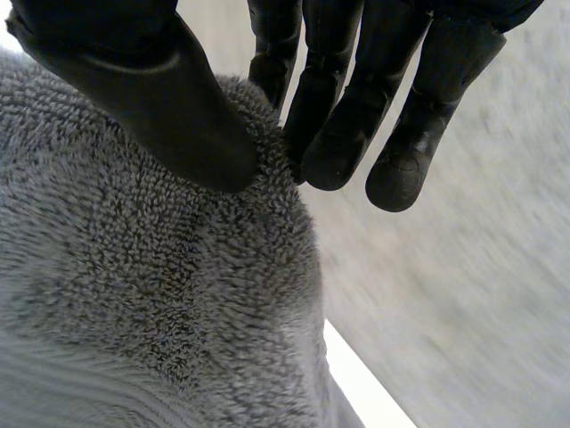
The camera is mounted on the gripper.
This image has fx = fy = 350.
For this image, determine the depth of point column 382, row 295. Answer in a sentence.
Point column 382, row 295 sits about 0.571 m away.
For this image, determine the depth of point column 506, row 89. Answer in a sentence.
Point column 506, row 89 sits about 0.511 m away.
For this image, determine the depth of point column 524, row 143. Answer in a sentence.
Point column 524, row 143 sits about 0.503 m away.
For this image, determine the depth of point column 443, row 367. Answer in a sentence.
Point column 443, row 367 sits about 0.539 m away.
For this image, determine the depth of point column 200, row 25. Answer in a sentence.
Point column 200, row 25 sits about 0.700 m away.
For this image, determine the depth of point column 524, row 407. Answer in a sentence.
Point column 524, row 407 sits about 0.501 m away.
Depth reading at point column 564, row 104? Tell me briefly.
0.486 m, roughly.
